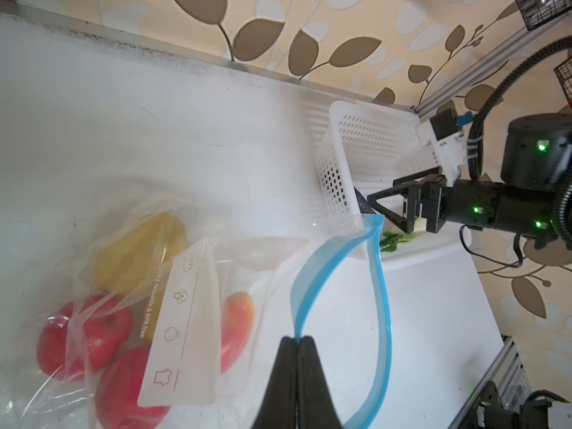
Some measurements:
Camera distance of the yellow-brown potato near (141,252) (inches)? 9.5 inches.
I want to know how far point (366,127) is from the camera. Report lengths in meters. 0.447 meters.
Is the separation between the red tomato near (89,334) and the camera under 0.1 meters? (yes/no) No.
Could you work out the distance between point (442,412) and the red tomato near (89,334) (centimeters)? 58.8 centimeters.
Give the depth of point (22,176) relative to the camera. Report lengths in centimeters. 25.5 centimeters.
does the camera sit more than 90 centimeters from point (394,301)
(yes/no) No.
